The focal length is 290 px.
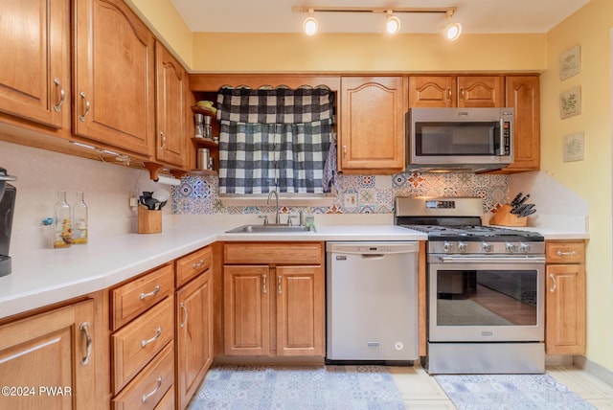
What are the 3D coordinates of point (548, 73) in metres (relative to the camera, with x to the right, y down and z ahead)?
(1.81, -0.98, 2.15)

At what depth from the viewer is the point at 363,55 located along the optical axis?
7.08 feet

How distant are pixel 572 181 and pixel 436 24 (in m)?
1.44

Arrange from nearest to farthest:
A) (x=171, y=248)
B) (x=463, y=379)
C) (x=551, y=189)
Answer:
(x=171, y=248)
(x=463, y=379)
(x=551, y=189)

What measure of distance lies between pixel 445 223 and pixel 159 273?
2161 mm

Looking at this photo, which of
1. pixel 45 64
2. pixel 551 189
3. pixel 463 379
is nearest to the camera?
pixel 45 64

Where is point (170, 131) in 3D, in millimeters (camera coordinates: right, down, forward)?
(-886, -476, 1866)

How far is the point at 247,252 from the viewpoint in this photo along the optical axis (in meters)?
1.87

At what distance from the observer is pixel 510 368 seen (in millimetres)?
1852

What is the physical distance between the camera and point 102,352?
894 millimetres

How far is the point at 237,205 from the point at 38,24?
1642 millimetres

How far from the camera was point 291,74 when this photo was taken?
86.0 inches

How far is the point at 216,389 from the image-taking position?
1.71 metres

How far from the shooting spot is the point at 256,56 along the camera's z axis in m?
2.14

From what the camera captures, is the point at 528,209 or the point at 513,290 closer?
the point at 513,290

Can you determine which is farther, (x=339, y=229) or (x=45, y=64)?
(x=339, y=229)

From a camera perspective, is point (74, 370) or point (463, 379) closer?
point (74, 370)

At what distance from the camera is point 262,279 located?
73.4 inches

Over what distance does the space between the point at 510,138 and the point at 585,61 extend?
1.97ft

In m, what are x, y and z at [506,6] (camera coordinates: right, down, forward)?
(1.31, -1.31, 1.89)

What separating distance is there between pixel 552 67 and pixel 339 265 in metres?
2.14

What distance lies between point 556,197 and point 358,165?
1.44m

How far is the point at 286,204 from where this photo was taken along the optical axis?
8.13ft
